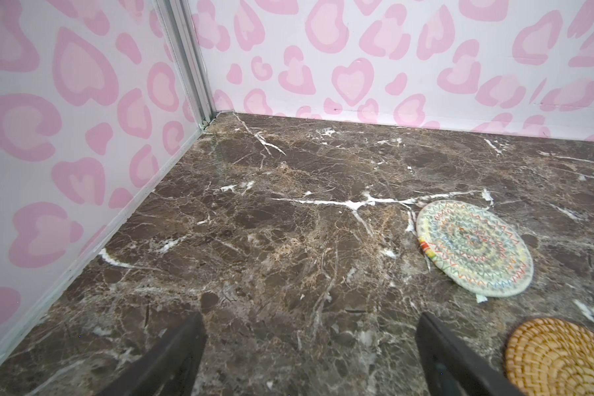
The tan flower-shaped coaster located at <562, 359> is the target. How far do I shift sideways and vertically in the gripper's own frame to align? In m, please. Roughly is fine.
0.19 m to the right / 0.08 m down
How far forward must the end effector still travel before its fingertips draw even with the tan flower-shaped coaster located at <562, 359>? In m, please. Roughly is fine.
~0.03 m
